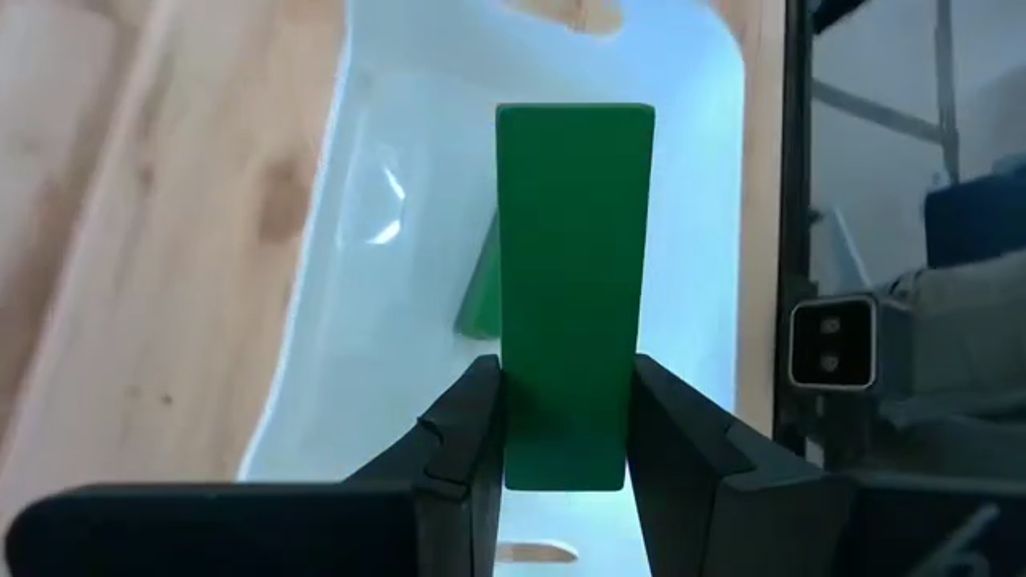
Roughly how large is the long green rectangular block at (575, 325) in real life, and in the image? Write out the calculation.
True size ≈ 7.0 cm
Edge pixels: (575, 104), (575, 489)
Apparent size = 489 - 104 = 385 px
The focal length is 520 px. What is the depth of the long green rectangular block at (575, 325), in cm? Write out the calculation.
Depth = focal length · true size / apparent size = 520 · 7.0 / 385 = 9.5 cm
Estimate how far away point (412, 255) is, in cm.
21.9
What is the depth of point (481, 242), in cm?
22.8
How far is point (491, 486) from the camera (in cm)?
8.1
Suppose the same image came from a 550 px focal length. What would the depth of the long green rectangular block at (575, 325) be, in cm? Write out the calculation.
Depth = focal length · true size / apparent size = 550 · 7.0 / 385 = 10.0 cm
